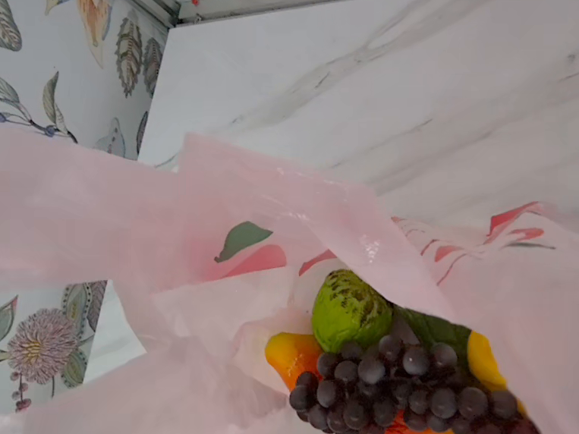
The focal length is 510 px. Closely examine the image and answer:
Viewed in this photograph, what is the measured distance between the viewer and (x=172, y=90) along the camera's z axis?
27.20 inches

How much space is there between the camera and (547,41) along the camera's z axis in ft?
1.385

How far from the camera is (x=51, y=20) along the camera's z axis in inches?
26.02

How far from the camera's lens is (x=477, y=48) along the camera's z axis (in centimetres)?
45.7

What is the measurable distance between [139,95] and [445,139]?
1.555 feet

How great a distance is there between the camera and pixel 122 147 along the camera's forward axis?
74.6 centimetres

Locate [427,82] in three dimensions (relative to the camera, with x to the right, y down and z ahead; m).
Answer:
(0.128, -0.113, 0.477)

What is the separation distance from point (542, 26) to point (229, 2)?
15.87 inches

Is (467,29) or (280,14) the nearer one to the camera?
(467,29)

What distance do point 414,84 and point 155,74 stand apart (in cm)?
43.1

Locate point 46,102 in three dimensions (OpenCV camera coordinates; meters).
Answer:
(-0.289, -0.123, 0.662)

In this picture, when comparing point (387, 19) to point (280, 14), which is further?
point (280, 14)

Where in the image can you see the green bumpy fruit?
(345, 311)

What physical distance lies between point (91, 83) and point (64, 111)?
0.053m

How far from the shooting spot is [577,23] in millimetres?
412

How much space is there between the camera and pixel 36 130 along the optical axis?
0.654 m

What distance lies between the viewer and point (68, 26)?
677 mm

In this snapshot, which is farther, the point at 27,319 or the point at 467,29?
the point at 27,319
